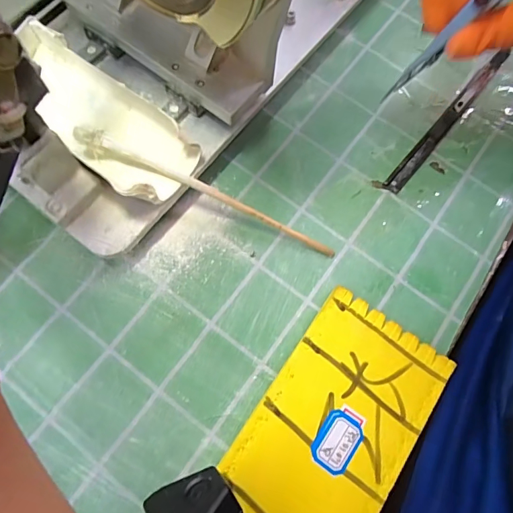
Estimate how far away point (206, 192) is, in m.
0.235
